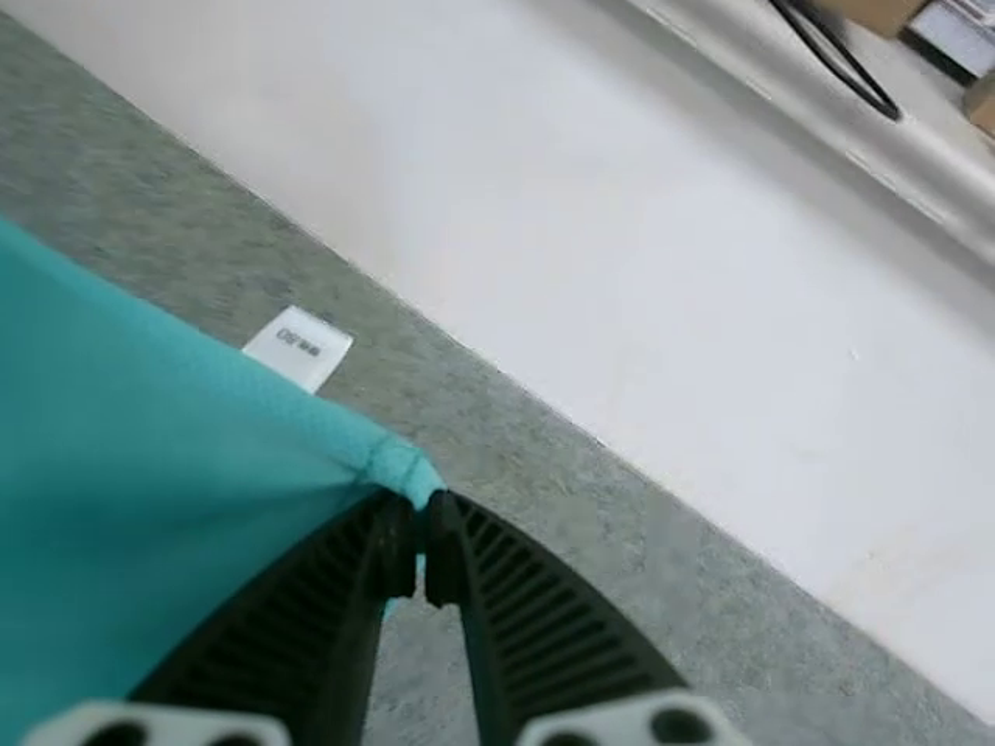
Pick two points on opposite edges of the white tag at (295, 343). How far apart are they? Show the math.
Physical size ≈ 5.0 cm
Edges: (266, 325), (336, 368)
Apparent size = √((336 - 266)² + (368 - 325)²) = 82 px
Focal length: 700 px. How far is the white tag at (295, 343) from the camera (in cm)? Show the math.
Distance from the camera = focal length × physical size / apparent size = 700 × 5.0 / 82 = 42.7 cm
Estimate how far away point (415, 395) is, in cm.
45.3
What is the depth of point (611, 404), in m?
0.485
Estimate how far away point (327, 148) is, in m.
0.473
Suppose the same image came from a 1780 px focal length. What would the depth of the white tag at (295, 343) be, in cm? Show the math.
Distance from the camera = focal length × physical size / apparent size = 1780 × 5.0 / 82 = 108.5 cm
